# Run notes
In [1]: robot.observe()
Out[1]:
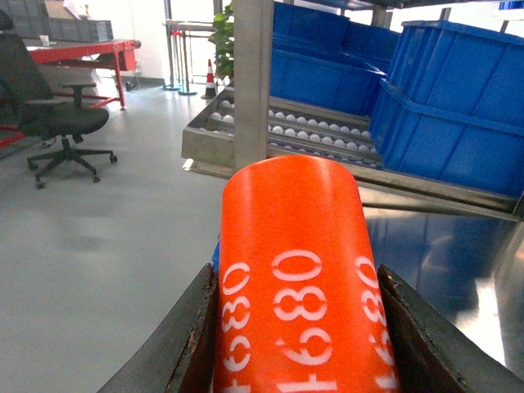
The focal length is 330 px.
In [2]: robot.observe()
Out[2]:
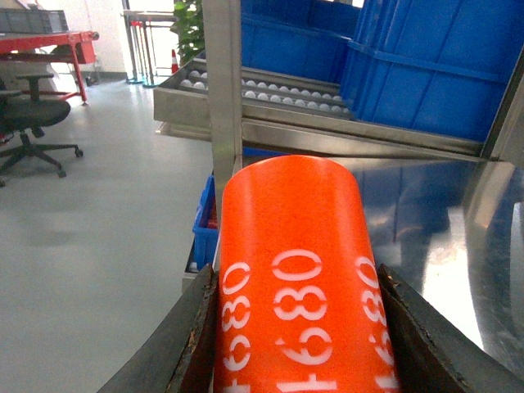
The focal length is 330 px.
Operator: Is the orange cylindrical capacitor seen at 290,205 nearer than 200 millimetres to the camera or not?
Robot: yes
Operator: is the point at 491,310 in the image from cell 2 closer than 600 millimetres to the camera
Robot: yes
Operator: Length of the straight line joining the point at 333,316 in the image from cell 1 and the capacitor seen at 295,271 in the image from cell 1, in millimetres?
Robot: 13 millimetres
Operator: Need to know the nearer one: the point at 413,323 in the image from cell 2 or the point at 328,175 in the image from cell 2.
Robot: the point at 413,323 in the image from cell 2
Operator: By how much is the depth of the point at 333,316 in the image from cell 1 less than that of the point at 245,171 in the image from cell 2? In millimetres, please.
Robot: 26 millimetres
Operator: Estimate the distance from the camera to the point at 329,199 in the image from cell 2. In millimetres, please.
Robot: 88 millimetres
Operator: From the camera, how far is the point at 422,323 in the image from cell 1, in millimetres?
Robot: 72 millimetres
